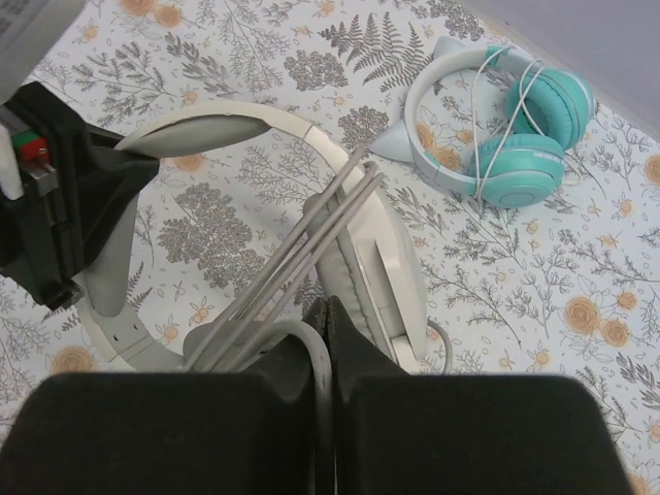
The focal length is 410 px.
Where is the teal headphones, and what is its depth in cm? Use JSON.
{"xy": [517, 170], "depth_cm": 37.9}
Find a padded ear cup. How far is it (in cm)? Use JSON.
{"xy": [337, 268], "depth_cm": 21.0}
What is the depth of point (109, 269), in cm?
23.4
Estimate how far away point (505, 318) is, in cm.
42.8
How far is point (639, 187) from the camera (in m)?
0.464
